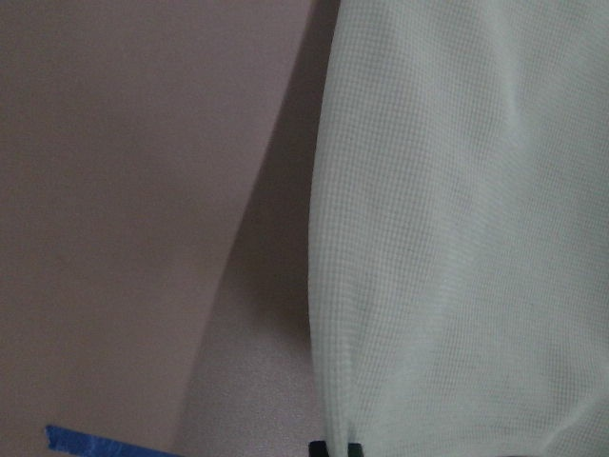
Question: What's the z-distance of the spot at pixel 59,197 from the camera? Roughly is fine. Use a full sentence.
Answer: The estimated depth of the spot at pixel 59,197 from the camera is 177 mm.

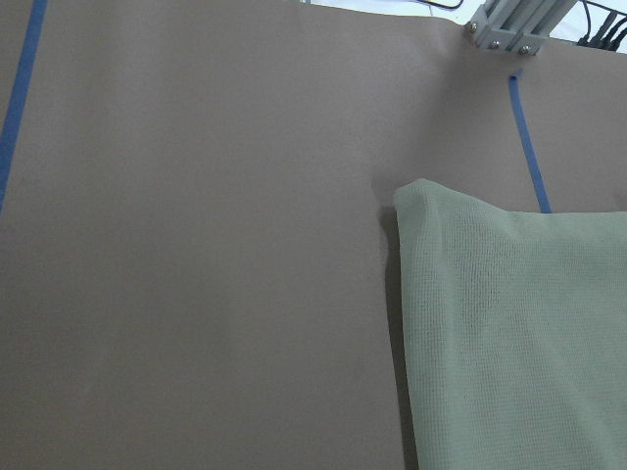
Question: What's the z-distance of the spot at pixel 282,435 from the camera? Roughly is fine. Use a full sentence.
Answer: The estimated depth of the spot at pixel 282,435 from the camera is 262 mm.

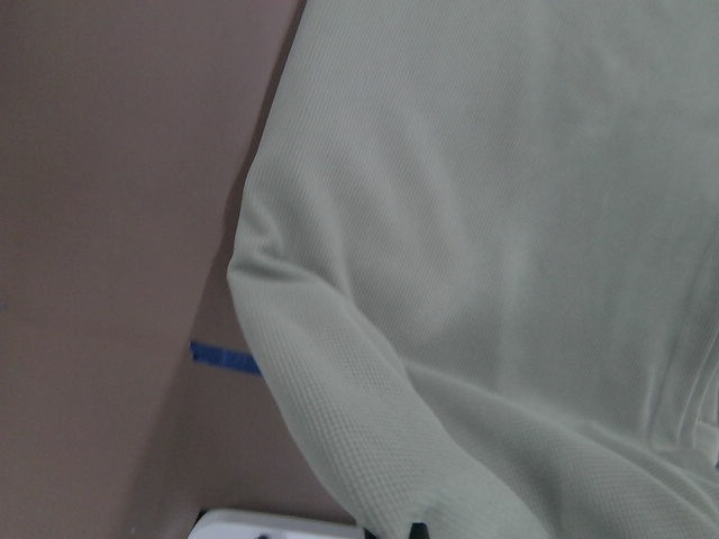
Question: What's the z-distance of the spot at pixel 617,166 from the camera? Roughly is fine. Use a full sentence.
Answer: The estimated depth of the spot at pixel 617,166 from the camera is 327 mm.

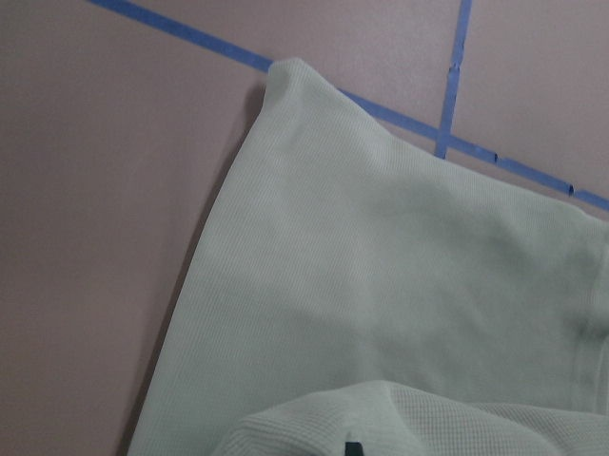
Question: What's the z-distance of the spot at pixel 59,39 from the camera? Roughly is fine. Use a full sentence.
Answer: The estimated depth of the spot at pixel 59,39 from the camera is 257 mm.

